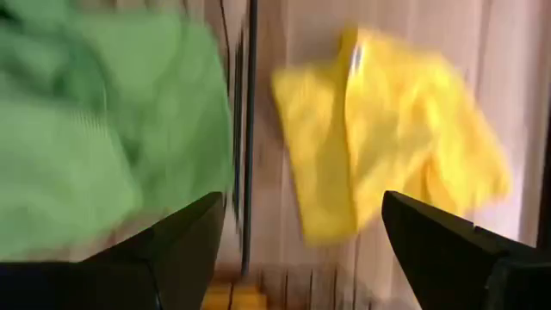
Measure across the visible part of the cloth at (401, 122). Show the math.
Real size ≈ 22.0 cm
Endpoints: (289, 147), (474, 107)
Size in the image = √((474 - 289)² + (147 - 107)²) = 189 px
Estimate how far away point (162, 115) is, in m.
0.237
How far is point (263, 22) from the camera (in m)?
0.298
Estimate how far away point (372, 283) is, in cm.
33.9
